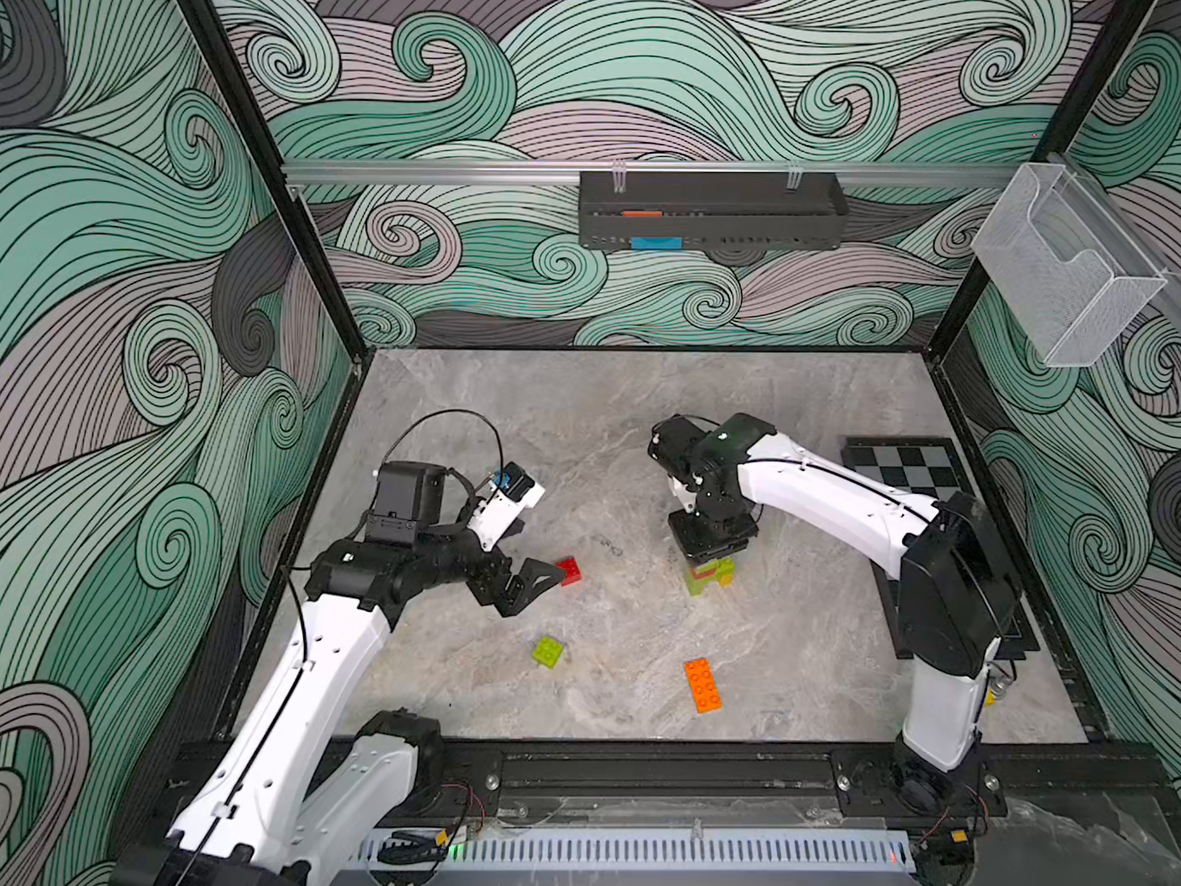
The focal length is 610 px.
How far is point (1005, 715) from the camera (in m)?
0.80
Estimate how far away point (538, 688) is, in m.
0.82
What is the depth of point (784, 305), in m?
1.20
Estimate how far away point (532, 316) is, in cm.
123.0
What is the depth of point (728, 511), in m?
0.71
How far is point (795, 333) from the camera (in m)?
1.24
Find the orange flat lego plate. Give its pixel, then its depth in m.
(700, 675), 0.829 m
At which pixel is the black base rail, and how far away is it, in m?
(469, 774), 0.753 m
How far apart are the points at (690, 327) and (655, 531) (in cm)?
45.6
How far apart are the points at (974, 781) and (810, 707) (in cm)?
19.9
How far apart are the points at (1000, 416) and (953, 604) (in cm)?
75.3
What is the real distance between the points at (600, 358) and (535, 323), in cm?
14.8
